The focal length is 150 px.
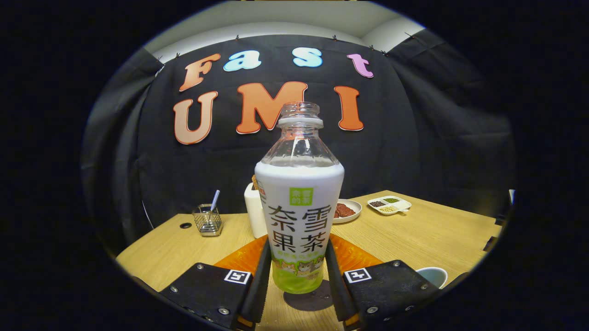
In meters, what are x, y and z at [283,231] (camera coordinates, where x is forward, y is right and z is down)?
(0.090, -0.009, 0.045)

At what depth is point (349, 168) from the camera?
721mm

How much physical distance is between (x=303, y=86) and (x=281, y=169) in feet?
2.44

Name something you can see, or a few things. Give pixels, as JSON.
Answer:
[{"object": "cup", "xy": [432, 275]}]

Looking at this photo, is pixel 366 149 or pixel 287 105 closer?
pixel 287 105

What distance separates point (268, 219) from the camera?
9.5 cm

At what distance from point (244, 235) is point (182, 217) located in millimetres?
378

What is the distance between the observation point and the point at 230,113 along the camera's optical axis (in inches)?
23.08

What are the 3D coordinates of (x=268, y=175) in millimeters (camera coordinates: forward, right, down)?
(80, -16, 3)

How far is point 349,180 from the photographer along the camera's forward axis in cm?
72.6

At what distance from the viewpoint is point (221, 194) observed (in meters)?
0.61

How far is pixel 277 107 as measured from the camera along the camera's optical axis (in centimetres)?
62.2

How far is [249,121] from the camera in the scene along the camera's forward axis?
60.3 cm

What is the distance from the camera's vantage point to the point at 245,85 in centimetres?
58.7

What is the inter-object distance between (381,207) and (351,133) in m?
0.44

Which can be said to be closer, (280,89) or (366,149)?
(280,89)

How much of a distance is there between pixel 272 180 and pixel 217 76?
87.8cm

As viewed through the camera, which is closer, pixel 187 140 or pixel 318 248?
pixel 318 248
